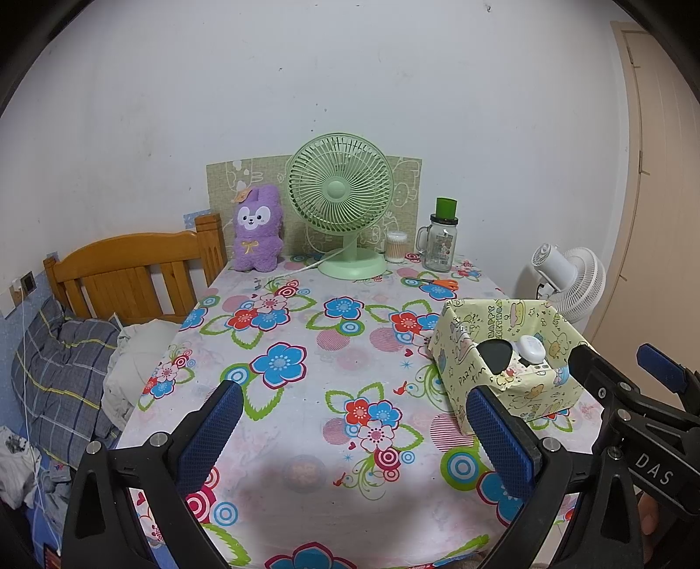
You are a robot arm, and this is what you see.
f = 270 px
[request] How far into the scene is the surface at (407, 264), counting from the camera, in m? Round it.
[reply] It's roughly 0.70 m from the lens.
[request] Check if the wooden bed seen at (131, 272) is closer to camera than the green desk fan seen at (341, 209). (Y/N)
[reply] N.
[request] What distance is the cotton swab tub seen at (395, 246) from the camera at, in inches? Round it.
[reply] About 27 in.
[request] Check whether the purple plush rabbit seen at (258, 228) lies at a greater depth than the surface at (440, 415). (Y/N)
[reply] Y.
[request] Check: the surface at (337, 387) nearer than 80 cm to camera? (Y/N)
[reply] Y.
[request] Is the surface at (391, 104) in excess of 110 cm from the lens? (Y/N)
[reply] N.
